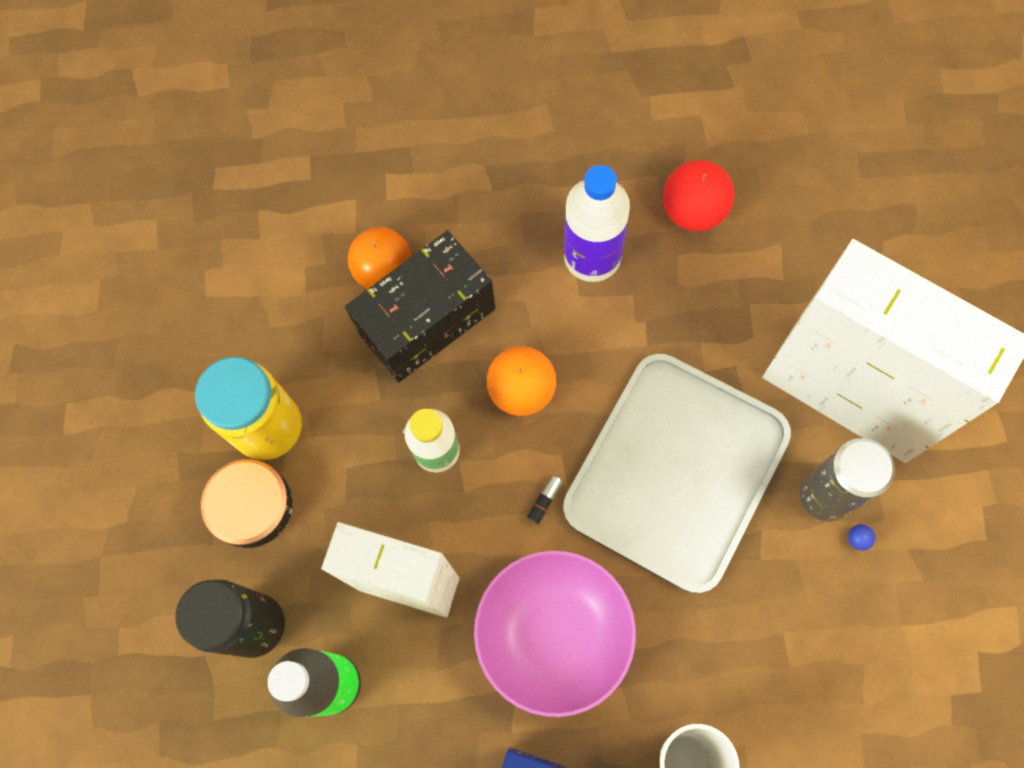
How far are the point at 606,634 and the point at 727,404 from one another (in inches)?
10.46

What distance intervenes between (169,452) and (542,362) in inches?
15.72

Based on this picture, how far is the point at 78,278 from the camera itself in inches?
43.54

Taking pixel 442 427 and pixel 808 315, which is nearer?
pixel 808 315

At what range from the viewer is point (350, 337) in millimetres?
1075

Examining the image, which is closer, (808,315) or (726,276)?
(808,315)

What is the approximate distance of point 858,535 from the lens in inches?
38.22

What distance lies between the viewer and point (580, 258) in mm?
1037

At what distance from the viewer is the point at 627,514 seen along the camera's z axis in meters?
1.005

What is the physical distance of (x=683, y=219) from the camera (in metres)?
1.057

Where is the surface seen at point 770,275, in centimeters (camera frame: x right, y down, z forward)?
(27.8, -11.7, 108.1)

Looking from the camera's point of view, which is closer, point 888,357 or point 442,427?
point 888,357

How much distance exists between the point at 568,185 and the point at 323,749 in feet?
2.098

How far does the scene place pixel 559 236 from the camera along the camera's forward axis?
1.102m

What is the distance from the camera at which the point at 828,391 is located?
978mm

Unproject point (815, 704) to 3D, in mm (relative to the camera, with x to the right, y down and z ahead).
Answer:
(287, 303, 949)

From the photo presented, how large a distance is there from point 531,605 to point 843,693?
0.306 meters
